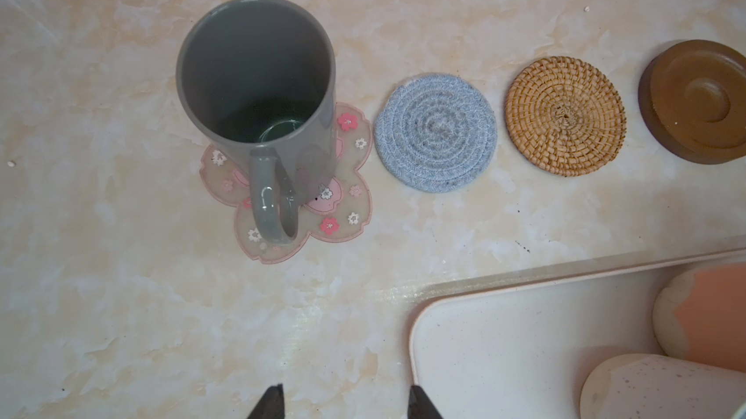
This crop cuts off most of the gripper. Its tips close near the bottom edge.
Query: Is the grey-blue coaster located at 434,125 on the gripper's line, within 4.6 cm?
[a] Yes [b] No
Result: b
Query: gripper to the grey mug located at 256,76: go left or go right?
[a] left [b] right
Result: a
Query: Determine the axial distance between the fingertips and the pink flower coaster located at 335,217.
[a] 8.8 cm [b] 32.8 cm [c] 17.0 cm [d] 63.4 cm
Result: c
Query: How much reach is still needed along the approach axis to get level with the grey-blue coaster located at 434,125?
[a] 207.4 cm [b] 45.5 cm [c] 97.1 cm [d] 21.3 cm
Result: d
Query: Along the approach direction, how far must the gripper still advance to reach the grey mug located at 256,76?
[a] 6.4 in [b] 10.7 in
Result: a
